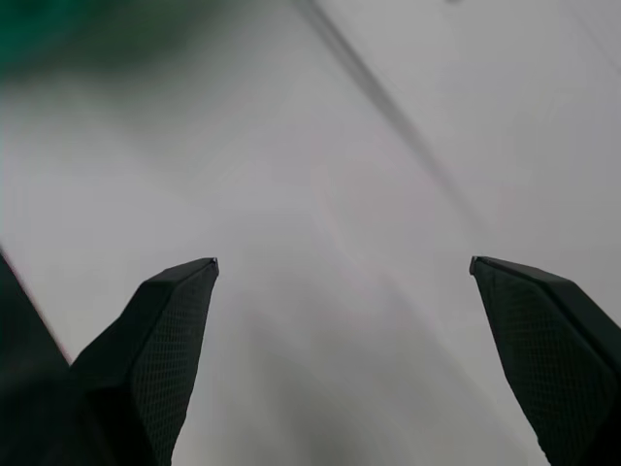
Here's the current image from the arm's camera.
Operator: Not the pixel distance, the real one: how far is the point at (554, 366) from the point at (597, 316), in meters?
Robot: Roughly 0.011 m.
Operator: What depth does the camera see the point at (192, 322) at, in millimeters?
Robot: Roughly 83 mm.
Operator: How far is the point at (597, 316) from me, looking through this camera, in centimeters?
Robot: Roughly 6.5 cm.
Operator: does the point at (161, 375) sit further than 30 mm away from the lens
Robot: Yes.
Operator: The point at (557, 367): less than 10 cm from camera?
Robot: Yes.
